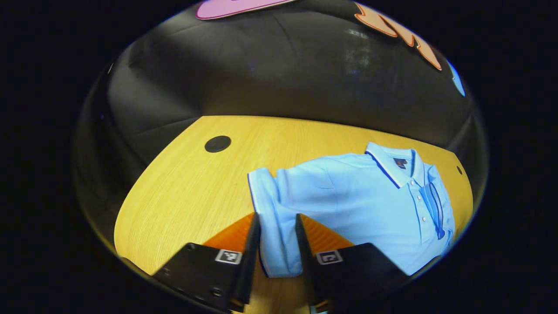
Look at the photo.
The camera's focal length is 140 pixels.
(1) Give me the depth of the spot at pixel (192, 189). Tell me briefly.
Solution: The depth of the spot at pixel (192, 189) is 15.7 centimetres.
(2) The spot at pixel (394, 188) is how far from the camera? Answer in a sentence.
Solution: As far as I can tell, the spot at pixel (394, 188) is 15.7 centimetres from the camera.
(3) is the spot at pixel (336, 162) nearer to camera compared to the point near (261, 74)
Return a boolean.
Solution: True
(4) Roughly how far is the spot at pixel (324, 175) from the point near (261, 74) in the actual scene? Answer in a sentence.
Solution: The estimated distance from the point near (261, 74) to the spot at pixel (324, 175) is 24.2 centimetres.
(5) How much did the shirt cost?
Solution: I can't tell from the photo.
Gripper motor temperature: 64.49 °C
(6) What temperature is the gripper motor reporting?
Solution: 64.49 °C
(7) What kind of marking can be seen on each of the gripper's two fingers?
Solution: Each finger has a small square black-and-white marker on it.
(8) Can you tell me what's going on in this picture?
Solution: A wide-angle view past two gripper fingers shows a light blue collared shirt lying on a yellowish wood-look surface, with a dark backdrop behind it.
